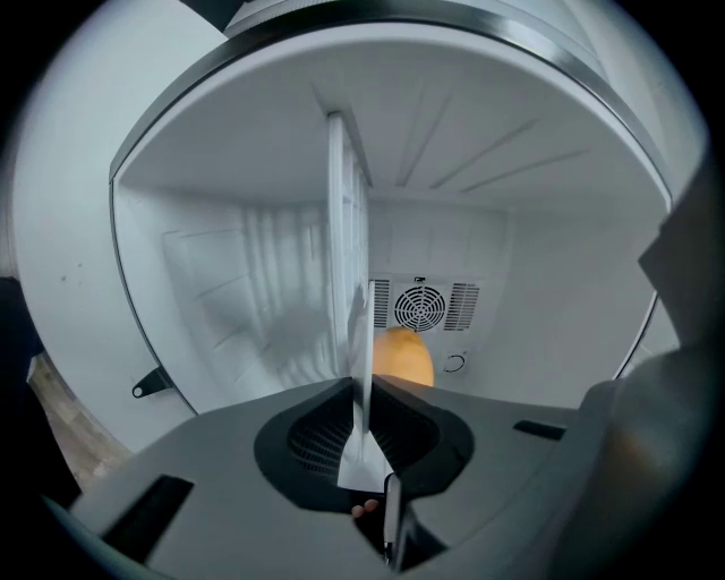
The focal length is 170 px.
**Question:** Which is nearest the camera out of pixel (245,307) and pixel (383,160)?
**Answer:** pixel (383,160)

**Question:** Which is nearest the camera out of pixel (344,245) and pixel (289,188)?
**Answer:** pixel (344,245)

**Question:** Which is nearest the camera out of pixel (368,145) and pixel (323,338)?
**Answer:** pixel (368,145)

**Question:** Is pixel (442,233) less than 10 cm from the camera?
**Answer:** no

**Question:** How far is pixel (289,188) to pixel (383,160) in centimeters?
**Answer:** 10.5 cm

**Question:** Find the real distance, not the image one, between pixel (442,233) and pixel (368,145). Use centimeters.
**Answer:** 17.3 cm

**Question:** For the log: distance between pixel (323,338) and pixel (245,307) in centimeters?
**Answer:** 14.3 cm

